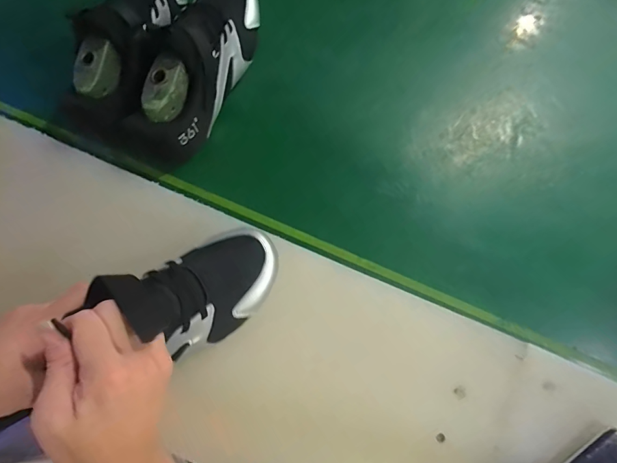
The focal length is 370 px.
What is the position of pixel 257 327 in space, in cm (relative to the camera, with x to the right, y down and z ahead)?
(-5.9, 10.8, 41.4)

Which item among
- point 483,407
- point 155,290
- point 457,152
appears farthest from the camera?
point 457,152

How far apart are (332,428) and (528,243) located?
312mm

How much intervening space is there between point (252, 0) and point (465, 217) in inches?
14.78

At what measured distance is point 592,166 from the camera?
49.1 cm

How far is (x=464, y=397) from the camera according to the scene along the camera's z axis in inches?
14.98

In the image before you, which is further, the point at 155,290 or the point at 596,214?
the point at 596,214

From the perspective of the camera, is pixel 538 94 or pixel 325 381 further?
pixel 538 94

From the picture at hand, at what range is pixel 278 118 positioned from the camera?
0.517 metres

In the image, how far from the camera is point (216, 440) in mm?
385

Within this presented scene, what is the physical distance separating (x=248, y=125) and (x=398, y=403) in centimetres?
38.2

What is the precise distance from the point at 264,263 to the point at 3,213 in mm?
302

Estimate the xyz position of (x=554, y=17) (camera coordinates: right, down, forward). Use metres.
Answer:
(0.320, -0.281, 0.529)

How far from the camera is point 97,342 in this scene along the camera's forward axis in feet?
0.707

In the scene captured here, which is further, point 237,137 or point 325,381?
point 237,137

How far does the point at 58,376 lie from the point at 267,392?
243mm

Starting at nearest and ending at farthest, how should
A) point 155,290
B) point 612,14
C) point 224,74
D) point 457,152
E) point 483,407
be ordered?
point 155,290 < point 483,407 < point 224,74 < point 457,152 < point 612,14

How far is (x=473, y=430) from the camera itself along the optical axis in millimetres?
374

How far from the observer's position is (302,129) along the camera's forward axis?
543 millimetres

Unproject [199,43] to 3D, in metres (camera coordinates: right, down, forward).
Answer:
(-0.117, -0.198, 0.395)

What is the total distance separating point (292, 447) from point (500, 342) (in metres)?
0.242

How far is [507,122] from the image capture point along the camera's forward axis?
0.500 metres

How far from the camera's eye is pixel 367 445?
388 millimetres
